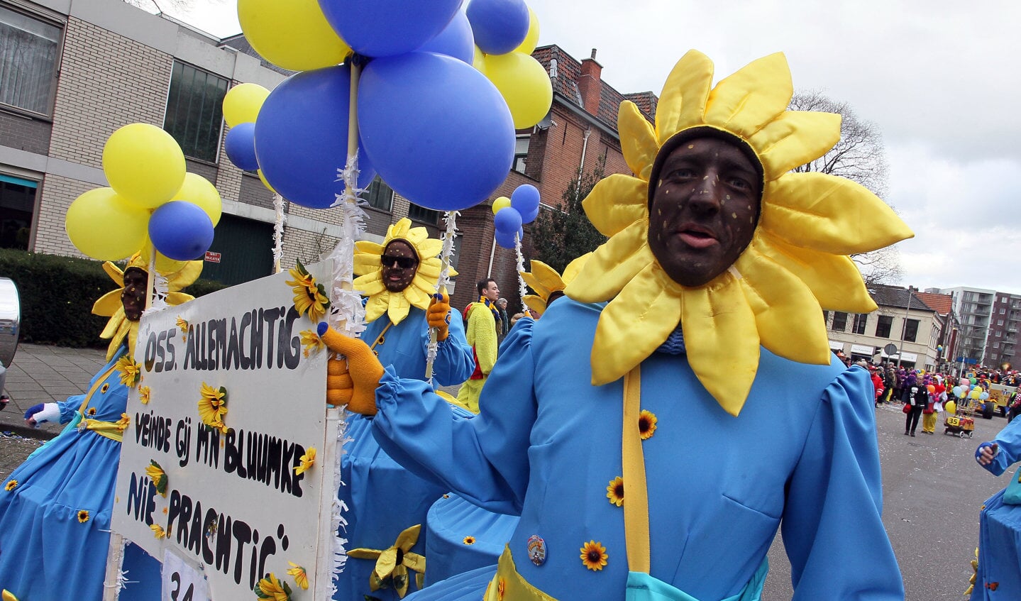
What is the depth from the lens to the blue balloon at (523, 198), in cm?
537.5
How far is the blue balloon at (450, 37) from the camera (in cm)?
193.4
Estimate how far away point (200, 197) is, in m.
3.596
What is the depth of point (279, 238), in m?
3.088
